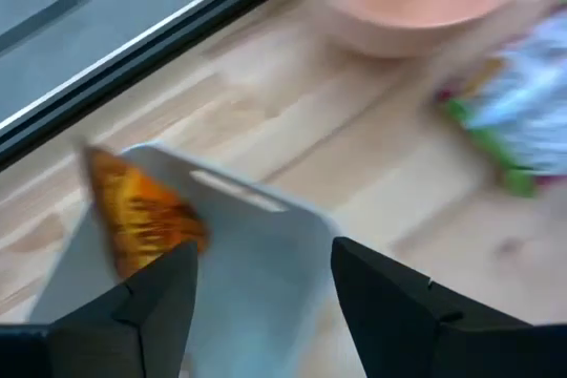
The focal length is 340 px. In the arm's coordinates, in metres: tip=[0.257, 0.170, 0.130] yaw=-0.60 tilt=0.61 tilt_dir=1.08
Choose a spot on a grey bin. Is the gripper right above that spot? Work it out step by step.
Grey bin: pixel (256, 274)
Where the gripper would land: (264, 268)
Offset right in the picture ≈ -0.007 m
Offset up in the picture ≈ -0.005 m
Picture right, in the arm's axes = (cos(yaw), sin(yaw)) = (cos(-0.60), sin(-0.60)) = (0.825, -0.565)
Picture up, in the arm's axes = (-sin(yaw), cos(yaw)) = (0.565, 0.825)
Move = offset right × picture right + offset up × picture up = -0.007 × (0.825, -0.565) + (-0.005) × (0.565, 0.825) = (-0.009, 0.000) m
Target = tip + move = (0.257, 0.170) + (-0.009, 0.000) = (0.248, 0.170) m
Length of the move = √((-0.009)² + 0.000²) = 0.009 m
Lined up (within 0.02 m)? 0.009 < 0.02, so yes
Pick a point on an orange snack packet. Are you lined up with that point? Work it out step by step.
Orange snack packet: pixel (145, 213)
Where the gripper would land: (264, 268)
Offset right in the picture ≈ -0.064 m
Offset up in the picture ≈ 0.026 m
Picture right, in the arm's axes = (cos(yaw), sin(yaw)) = (cos(-0.60), sin(-0.60)) = (0.825, -0.565)
Picture up, in the arm's axes = (-sin(yaw), cos(yaw)) = (0.565, 0.825)
Move = offset right × picture right + offset up × picture up = -0.064 × (0.825, -0.565) + 0.026 × (0.565, 0.825) = (-0.038, 0.058) m
Target = tip + move = (0.257, 0.170) + (-0.038, 0.058) = (0.219, 0.228) m
Length of the move = √((-0.038)² + 0.058²) = 0.069 m
Lined up (within 0.02 m)? 0.069 ≥ 0.02, so no
